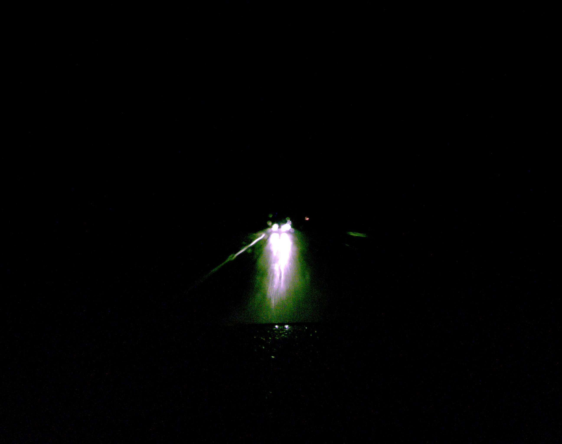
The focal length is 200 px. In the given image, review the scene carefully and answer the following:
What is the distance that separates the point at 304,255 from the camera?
9.45 m

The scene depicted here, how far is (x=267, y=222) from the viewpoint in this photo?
7832cm

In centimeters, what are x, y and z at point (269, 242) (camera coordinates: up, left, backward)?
(-152, 106, -1665)

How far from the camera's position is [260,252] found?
11409 millimetres

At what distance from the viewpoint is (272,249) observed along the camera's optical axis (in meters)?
12.2

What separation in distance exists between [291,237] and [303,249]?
932 cm

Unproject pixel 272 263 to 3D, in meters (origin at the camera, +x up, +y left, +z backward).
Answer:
(-1.60, 0.41, -8.15)

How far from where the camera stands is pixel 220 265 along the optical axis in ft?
24.6

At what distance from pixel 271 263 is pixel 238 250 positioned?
9.98ft

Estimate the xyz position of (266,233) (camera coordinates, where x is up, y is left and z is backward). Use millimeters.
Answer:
(-1386, 2236, -28547)

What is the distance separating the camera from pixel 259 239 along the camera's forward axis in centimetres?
1898

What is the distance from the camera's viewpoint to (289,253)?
10.6 metres

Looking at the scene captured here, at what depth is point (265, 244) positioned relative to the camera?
1540 centimetres

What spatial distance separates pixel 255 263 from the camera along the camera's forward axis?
321 inches
